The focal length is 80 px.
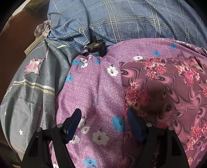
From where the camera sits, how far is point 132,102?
0.120 metres

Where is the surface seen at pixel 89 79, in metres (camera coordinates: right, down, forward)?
(-0.030, -0.017, 0.159)

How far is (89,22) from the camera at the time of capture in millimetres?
187

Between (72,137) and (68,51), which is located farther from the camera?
(68,51)

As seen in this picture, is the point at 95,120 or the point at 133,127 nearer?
the point at 133,127

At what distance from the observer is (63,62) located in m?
0.187

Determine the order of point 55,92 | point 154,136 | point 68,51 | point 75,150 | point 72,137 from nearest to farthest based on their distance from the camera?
point 154,136, point 72,137, point 75,150, point 55,92, point 68,51

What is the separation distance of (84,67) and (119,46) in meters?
0.115

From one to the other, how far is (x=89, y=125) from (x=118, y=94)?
0.071 meters

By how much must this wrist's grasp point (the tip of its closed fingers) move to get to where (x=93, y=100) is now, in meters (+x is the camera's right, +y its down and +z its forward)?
(-0.019, -0.013, 0.009)

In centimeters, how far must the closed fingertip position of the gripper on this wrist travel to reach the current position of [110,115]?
1.6

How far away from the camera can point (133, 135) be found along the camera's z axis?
0.301 feet

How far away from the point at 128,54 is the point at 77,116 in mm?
168

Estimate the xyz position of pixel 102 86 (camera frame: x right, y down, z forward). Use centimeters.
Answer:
(-0.3, -0.4, 14.8)

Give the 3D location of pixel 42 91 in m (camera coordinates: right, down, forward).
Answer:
(-0.148, 0.006, 0.146)

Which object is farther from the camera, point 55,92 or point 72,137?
point 55,92

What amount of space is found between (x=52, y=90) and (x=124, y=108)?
0.501 feet

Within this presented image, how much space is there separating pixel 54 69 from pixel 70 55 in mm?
60

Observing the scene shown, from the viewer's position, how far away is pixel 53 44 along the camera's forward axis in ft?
0.675

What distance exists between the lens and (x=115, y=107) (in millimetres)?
124

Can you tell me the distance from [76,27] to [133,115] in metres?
0.296

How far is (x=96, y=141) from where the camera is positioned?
0.331 ft

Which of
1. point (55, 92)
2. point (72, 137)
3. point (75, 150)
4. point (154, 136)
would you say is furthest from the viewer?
point (55, 92)

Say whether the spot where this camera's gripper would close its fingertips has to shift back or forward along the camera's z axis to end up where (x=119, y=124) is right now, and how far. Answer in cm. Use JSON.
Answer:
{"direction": "back", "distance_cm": 2.2}

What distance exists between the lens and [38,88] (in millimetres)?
142

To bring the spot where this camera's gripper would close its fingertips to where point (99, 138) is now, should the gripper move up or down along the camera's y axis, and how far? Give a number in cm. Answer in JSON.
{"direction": "down", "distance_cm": 4.1}

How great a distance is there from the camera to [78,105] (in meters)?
0.139
